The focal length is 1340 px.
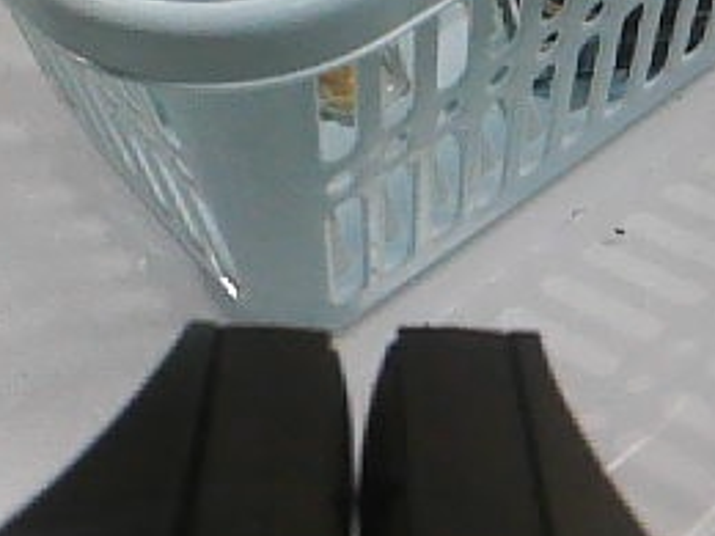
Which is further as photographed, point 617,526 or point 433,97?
point 433,97

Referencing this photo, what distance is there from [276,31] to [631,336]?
8.01 inches

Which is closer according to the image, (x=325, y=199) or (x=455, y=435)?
(x=455, y=435)

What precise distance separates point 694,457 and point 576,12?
13.7cm

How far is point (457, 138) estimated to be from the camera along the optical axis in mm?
397

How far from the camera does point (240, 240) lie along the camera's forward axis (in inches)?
15.22

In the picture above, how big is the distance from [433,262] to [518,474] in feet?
1.159

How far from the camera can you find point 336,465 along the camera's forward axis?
0.096 meters

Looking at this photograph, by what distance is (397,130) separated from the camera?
1.195 ft

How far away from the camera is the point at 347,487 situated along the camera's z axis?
0.312ft

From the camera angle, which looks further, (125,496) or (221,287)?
(221,287)

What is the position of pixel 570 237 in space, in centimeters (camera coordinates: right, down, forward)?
(7.2, -1.0, 45.7)

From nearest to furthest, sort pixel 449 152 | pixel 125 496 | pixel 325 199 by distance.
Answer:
1. pixel 125 496
2. pixel 325 199
3. pixel 449 152

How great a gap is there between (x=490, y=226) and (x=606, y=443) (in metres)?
0.086

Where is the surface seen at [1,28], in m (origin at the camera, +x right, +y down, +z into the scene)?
(-0.143, -0.096, 0.537)

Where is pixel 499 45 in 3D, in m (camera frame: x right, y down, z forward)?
(0.041, -0.064, 0.381)

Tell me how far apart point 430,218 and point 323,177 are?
7.2 centimetres

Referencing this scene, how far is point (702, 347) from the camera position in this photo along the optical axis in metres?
0.431

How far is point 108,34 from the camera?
27.9 cm

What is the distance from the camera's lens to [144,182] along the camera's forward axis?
0.444 m

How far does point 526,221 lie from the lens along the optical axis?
462 millimetres

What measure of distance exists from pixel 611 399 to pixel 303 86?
162mm

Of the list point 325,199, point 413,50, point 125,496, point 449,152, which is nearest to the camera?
point 125,496
